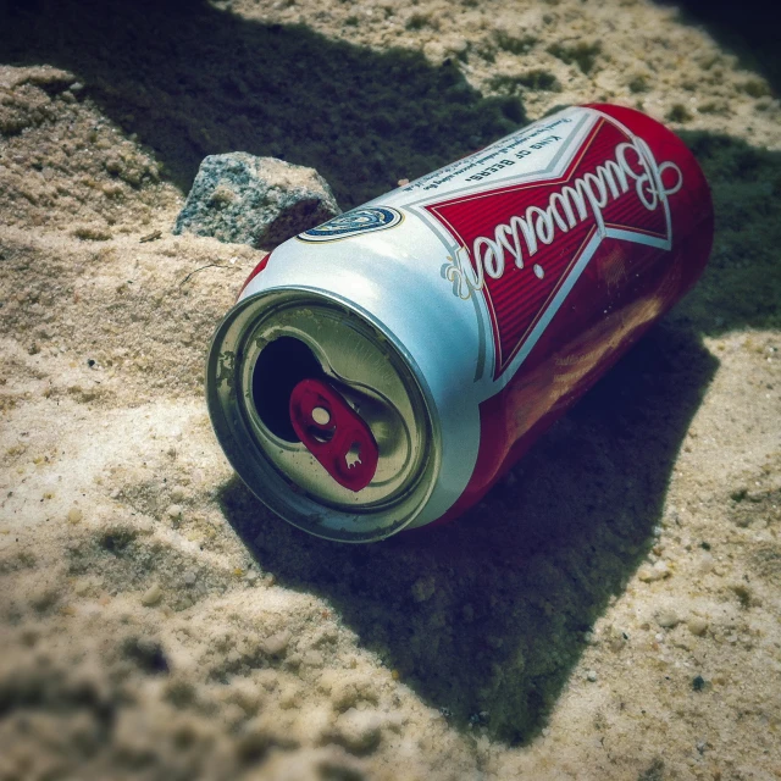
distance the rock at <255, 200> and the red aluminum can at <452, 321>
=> The red aluminum can at <452, 321> lies at a distance from the rock at <255, 200> of about 9.0 centimeters.
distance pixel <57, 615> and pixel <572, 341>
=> Pixel <572, 341> lies at a distance from pixel <57, 615> of about 12.2 centimeters.
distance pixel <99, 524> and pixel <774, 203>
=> Pixel <774, 203> lies at a distance from pixel <99, 524> of about 22.7 centimeters.
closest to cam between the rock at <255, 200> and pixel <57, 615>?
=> Weighing the rock at <255, 200> against pixel <57, 615> for camera distance, the nearer is pixel <57, 615>.
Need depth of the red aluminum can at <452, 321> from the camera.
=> In this image, the depth of the red aluminum can at <452, 321> is roughly 21.5 centimeters.
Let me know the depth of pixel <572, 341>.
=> Looking through the camera, pixel <572, 341> is about 23.9 centimeters away.
